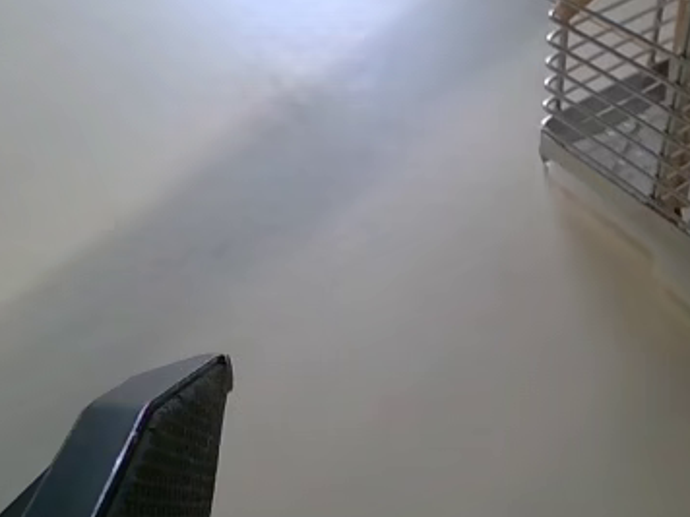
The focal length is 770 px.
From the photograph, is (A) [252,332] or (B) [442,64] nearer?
(A) [252,332]

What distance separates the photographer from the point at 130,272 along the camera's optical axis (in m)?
0.336

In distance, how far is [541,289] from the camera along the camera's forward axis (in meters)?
0.299

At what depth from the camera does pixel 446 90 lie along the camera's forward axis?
0.402 metres

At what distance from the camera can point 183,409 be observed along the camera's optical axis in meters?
0.079

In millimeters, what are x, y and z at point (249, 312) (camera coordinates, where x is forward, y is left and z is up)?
(309, 39, -22)

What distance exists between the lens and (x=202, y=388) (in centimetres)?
8.5

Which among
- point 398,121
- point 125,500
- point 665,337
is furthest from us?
point 398,121

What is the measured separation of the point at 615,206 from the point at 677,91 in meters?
0.067

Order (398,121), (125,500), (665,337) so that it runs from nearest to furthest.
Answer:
(125,500), (665,337), (398,121)

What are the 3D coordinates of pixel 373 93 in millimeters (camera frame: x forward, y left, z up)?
(408, -15, 85)

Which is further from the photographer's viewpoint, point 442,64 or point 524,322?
point 442,64

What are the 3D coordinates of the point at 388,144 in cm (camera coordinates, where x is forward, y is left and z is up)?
(37.6, -2.1, 5.5)

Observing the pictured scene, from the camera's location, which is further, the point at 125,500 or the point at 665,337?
the point at 665,337

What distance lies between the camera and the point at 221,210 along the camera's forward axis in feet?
1.171

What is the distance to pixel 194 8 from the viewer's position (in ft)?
1.623

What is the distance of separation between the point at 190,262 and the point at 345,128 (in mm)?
110

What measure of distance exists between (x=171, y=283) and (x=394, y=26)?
0.717ft

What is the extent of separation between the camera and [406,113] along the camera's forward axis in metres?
0.393

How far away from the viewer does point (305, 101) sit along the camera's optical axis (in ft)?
1.348

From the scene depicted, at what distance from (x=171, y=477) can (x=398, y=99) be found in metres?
0.346

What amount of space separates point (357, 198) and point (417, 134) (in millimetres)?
52
